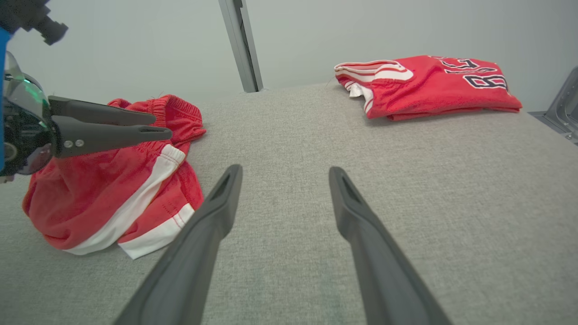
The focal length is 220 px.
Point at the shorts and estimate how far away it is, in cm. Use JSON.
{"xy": [99, 198], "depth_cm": 17.9}
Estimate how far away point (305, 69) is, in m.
0.652
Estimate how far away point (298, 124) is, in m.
0.288
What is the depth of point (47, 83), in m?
0.677
